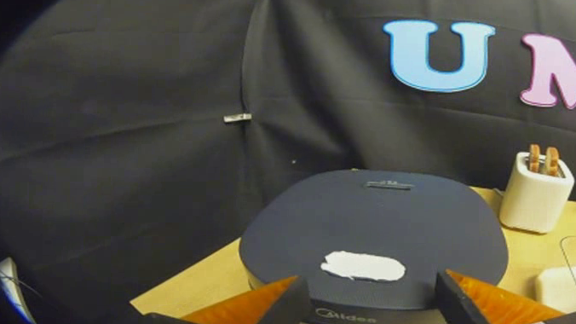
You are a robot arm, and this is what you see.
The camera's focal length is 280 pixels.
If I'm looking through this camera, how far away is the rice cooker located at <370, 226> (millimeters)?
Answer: About 246 millimeters.
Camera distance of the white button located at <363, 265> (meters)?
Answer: I'd say 0.195 meters.
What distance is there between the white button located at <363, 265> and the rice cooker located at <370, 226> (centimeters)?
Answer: Approximately 6.0 centimeters.
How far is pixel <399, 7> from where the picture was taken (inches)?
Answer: Depth: 26.4 inches.
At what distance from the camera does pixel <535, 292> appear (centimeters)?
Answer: About 24.1 centimeters.
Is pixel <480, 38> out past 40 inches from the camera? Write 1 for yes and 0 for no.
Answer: 0
